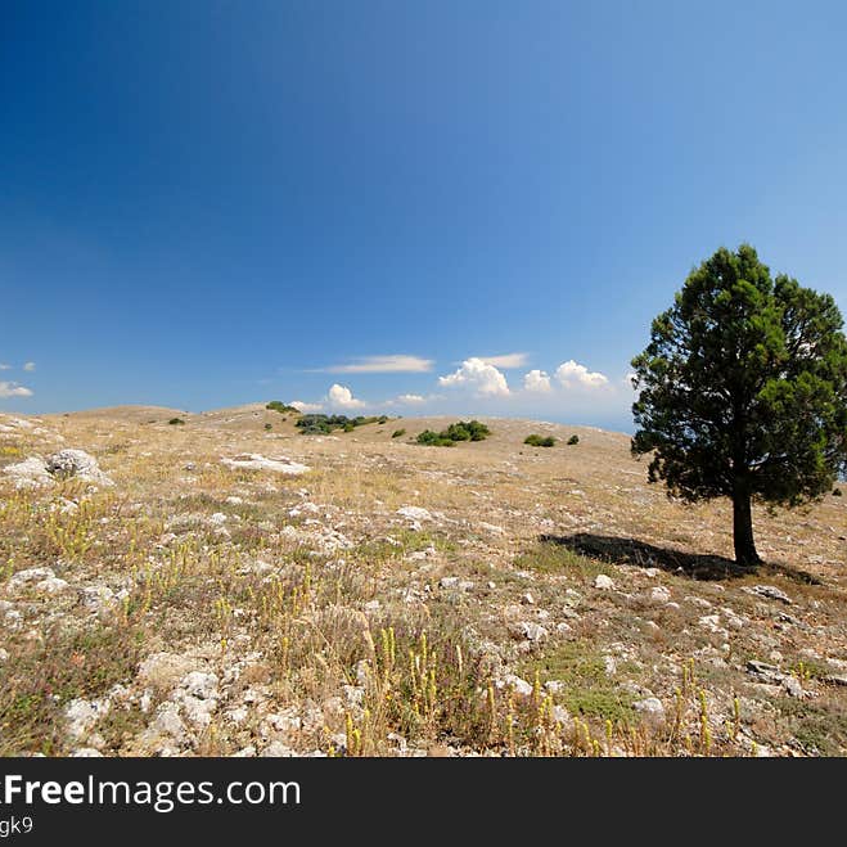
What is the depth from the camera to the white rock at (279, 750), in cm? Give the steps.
Opposite edges: (261, 752), (296, 752)
Actual span across the view ≈ 35.2 cm
Span in pixels = 296 - 261 = 35 px
Focal length ≈ 400 px
Depth = focal length · actual span / span in pixels = 400 · 35.2 / 35 = 402.3 cm
